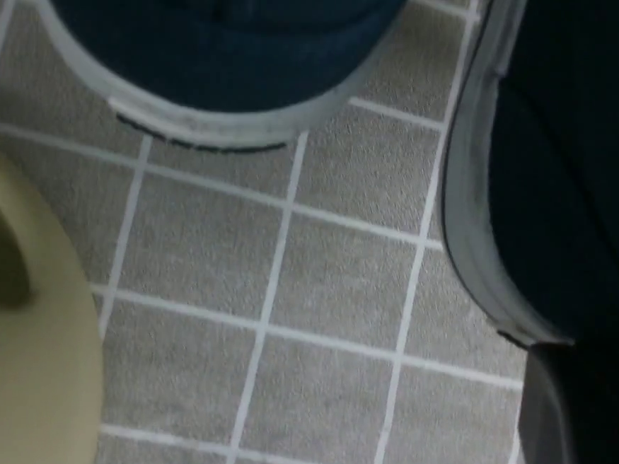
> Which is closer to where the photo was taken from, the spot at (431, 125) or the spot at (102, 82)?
spot at (102, 82)
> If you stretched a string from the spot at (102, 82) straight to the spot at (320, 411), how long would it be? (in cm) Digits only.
13.9
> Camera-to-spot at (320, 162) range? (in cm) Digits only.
21.9
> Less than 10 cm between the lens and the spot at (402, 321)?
No
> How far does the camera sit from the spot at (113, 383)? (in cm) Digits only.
20.2
